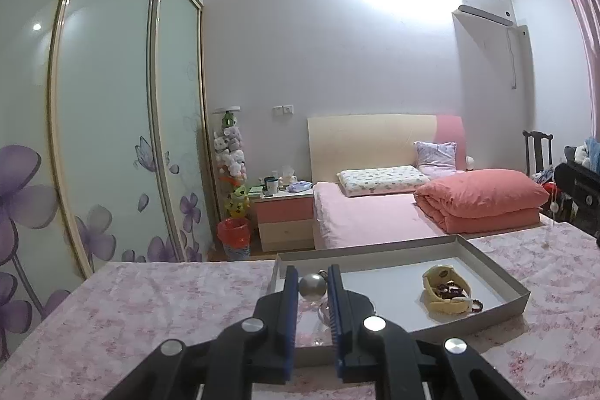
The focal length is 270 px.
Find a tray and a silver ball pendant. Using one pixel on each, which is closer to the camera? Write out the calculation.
Tray: at (387, 273), depth ≈ 39.8 cm
Silver ball pendant: at (312, 285), depth ≈ 12.0 cm
Depths: 12.0 < 39.8
Answer: silver ball pendant
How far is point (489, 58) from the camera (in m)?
2.02
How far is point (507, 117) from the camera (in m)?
2.21
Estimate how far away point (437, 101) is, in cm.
214.8
